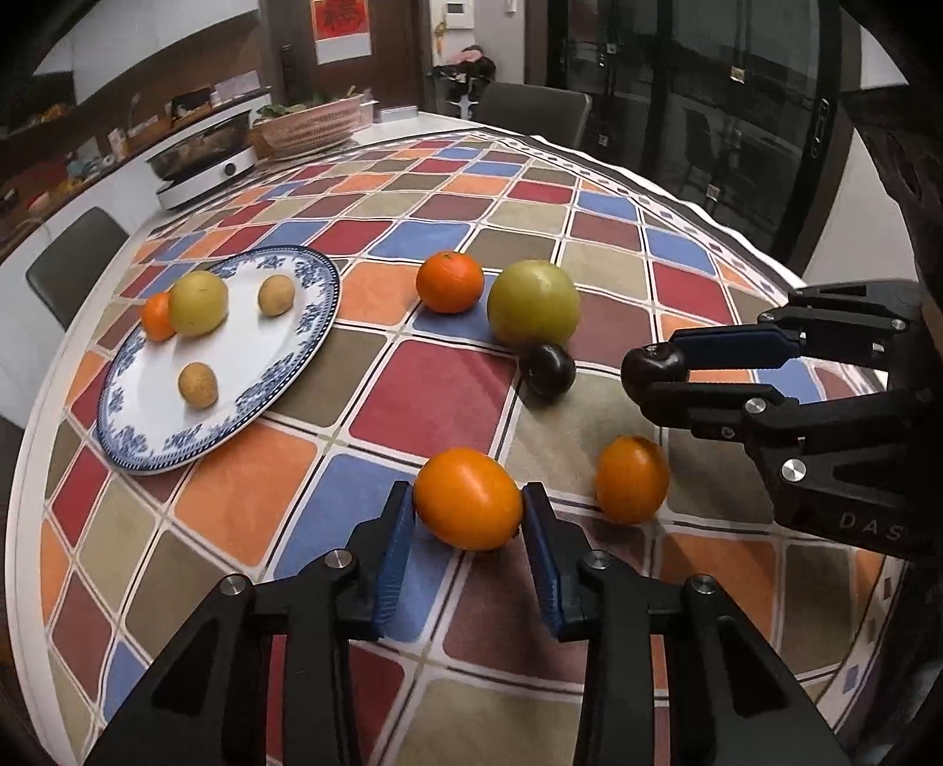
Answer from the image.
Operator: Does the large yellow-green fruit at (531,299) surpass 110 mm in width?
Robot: no
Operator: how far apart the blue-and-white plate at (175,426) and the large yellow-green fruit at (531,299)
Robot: around 211 mm
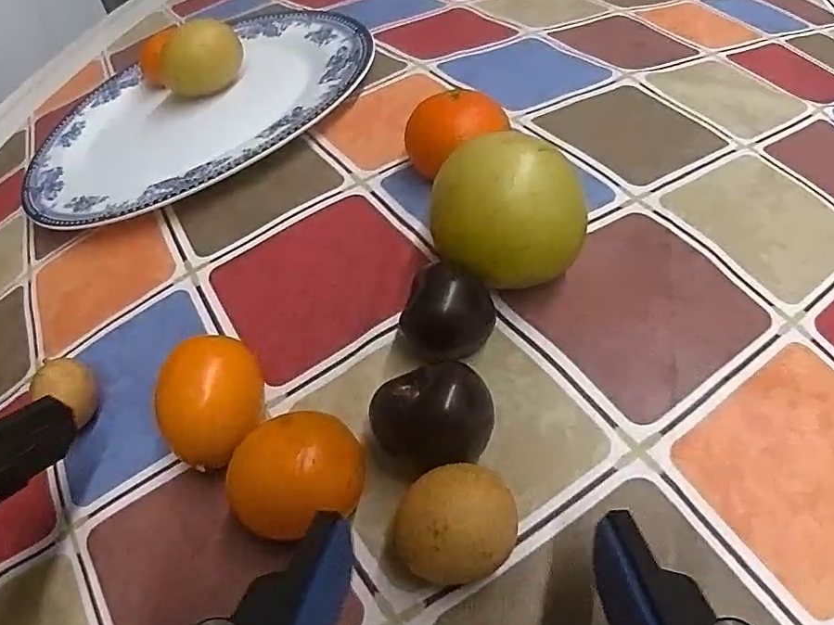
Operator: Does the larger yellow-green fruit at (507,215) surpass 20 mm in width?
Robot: yes
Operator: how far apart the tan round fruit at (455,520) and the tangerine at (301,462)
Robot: around 37 mm
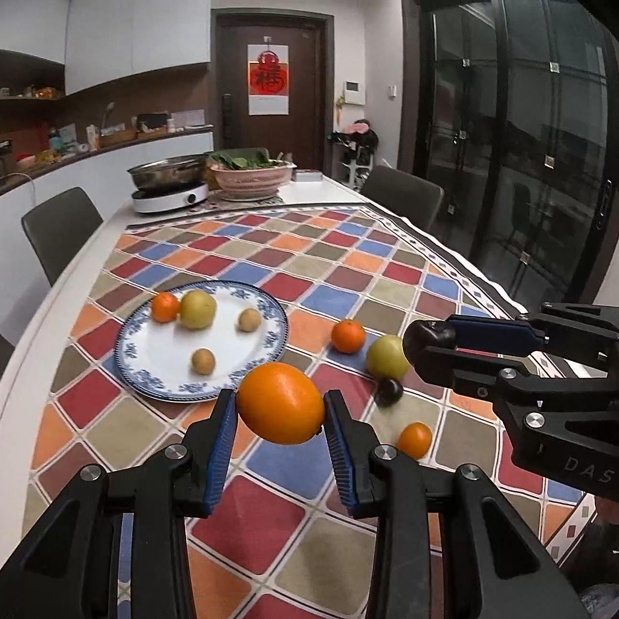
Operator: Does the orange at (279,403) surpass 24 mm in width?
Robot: yes
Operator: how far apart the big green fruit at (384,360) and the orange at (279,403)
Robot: around 198 mm
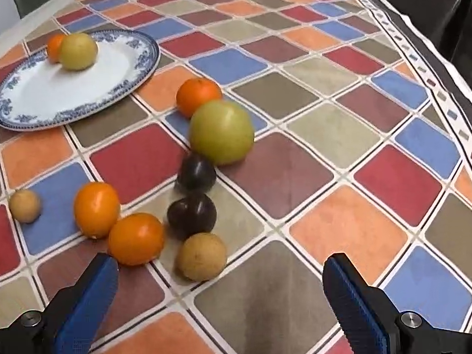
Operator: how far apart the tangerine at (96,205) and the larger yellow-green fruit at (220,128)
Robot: around 96 mm
